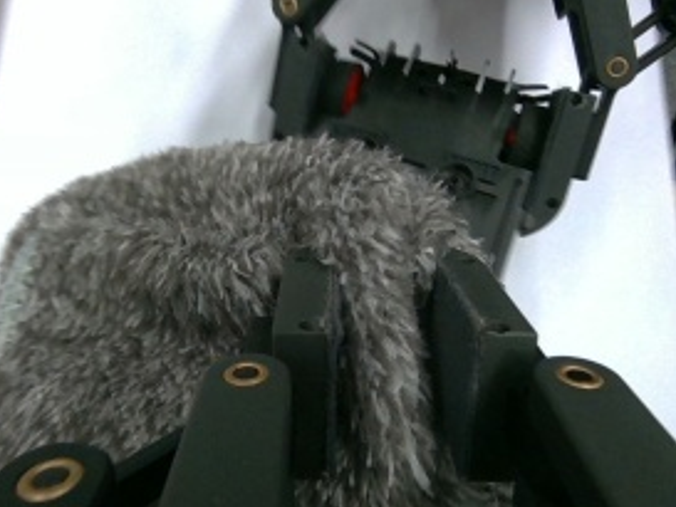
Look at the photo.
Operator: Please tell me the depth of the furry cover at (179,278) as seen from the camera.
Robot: 3.5 inches
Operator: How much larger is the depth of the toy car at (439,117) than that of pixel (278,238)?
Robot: 2.4 inches
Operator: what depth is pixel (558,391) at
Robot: 2.6 inches
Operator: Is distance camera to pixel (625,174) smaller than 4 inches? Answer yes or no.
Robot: No
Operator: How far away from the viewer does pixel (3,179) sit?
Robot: 7.0 inches
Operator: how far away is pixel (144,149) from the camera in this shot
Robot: 7.4 inches
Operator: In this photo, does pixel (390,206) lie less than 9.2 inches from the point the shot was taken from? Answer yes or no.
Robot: Yes
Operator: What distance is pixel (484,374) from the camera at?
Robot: 2.9 inches
